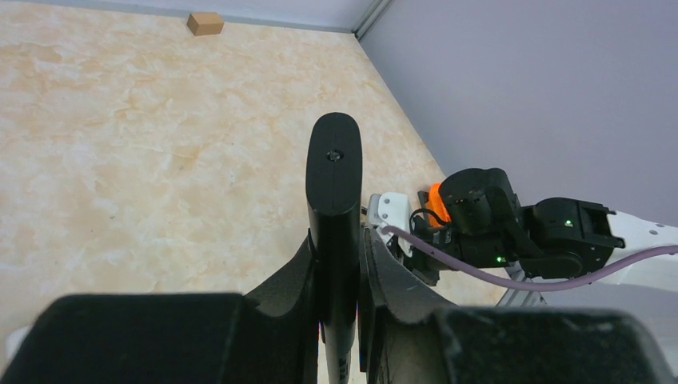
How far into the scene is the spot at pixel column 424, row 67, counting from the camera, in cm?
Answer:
83.4 cm
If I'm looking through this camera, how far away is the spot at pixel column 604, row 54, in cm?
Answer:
60.7 cm
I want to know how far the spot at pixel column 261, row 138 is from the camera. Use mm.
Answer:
542 mm
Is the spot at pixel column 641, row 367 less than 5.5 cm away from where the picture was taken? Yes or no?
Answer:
yes
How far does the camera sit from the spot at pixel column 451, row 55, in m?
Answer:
0.784 m
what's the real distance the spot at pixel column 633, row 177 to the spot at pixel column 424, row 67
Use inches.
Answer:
18.9 in
